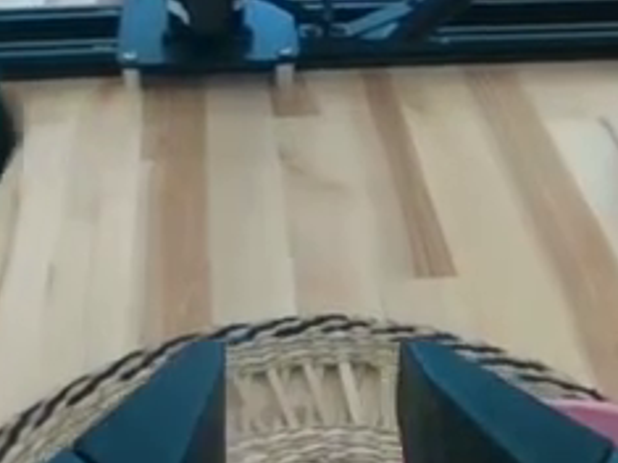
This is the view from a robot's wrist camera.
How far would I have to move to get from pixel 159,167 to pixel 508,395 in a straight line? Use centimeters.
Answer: 46.5
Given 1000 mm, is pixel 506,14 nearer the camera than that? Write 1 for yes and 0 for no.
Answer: 1
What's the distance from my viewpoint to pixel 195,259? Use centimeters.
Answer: 47.4
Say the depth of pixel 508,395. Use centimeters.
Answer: 9.0
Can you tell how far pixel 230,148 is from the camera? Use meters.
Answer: 0.554
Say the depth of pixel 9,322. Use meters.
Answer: 0.434
